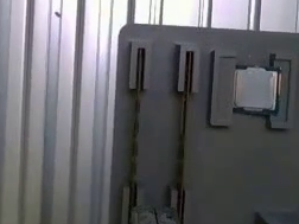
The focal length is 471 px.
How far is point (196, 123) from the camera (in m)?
0.366
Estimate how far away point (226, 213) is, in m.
0.370
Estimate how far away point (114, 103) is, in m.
0.370
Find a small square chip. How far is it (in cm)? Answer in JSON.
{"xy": [255, 90], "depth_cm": 35.9}
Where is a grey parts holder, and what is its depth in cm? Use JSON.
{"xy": [238, 172], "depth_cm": 36.9}
